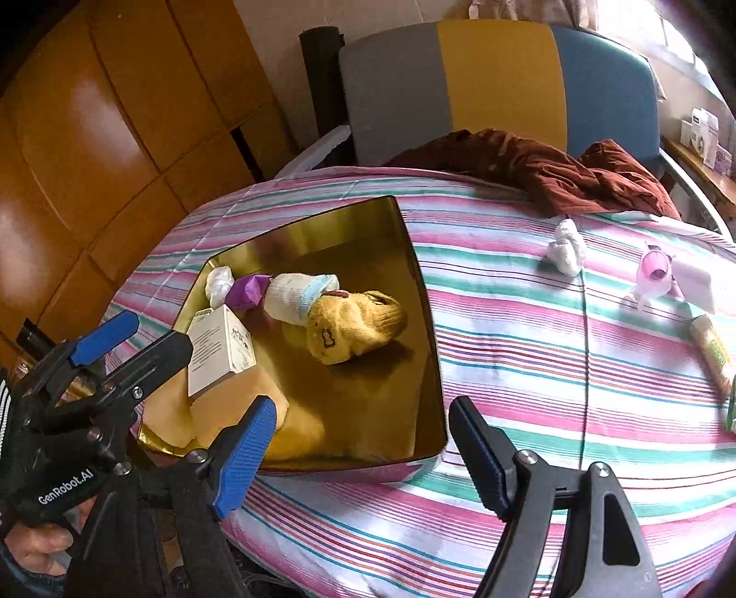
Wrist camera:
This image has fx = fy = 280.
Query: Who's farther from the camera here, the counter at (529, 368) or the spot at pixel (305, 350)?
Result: The spot at pixel (305, 350)
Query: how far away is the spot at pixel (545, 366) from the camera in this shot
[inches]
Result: 7.5 inches
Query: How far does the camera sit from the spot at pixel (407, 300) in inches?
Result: 10.5 inches
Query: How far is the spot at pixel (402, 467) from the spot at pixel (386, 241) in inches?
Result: 10.2 inches
